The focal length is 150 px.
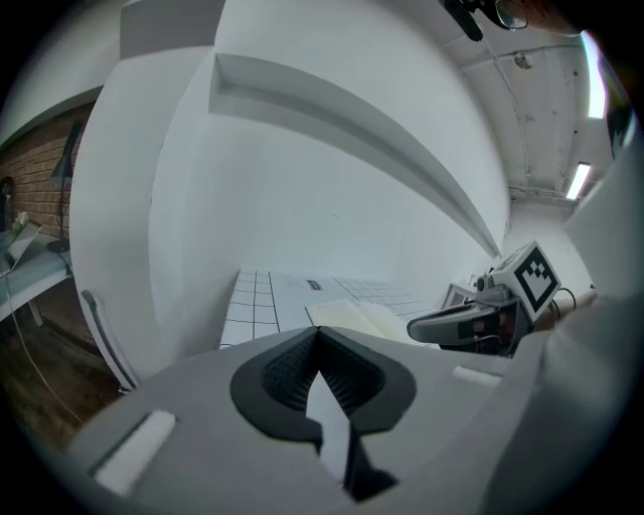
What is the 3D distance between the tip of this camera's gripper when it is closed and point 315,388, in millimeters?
158

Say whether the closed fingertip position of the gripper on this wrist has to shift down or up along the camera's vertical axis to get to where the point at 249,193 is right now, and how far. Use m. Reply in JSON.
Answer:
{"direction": "up", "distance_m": 0.271}

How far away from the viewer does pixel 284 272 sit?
61.1 centimetres

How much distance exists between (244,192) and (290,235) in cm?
23.2

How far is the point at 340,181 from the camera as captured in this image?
23.57 inches

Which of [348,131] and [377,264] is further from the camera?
[377,264]

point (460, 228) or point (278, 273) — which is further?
point (460, 228)

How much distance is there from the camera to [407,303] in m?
0.573

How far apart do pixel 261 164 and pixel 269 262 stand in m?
0.364

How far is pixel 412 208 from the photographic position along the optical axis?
31.24 inches

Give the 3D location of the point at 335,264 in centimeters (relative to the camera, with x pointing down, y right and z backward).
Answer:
(4.0, 7.3, -69.1)

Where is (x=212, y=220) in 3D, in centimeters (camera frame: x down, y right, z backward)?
(-12.1, -37.3, -46.1)

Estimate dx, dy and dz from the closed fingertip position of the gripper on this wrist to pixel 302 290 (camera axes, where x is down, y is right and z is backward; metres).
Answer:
(0.065, -0.066, -0.395)

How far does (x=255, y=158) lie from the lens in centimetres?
45.9

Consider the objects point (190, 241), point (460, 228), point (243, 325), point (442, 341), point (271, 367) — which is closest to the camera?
point (271, 367)

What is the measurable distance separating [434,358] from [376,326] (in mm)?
347

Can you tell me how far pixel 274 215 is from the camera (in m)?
0.539

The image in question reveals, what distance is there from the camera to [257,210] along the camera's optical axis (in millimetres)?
512

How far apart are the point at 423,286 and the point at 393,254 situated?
20.26 inches

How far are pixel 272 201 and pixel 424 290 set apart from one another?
126.1cm

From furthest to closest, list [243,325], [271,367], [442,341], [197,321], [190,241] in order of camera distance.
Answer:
[197,321]
[190,241]
[243,325]
[442,341]
[271,367]

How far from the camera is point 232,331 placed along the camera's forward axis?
246 mm

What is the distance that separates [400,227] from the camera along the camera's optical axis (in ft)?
2.605

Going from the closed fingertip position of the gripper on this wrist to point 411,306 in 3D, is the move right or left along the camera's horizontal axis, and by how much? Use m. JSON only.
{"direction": "right", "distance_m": 0.366}

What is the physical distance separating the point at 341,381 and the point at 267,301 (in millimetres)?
352

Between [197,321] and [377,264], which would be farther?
[377,264]

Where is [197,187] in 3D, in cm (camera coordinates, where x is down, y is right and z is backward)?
(-23.1, -41.5, -41.1)
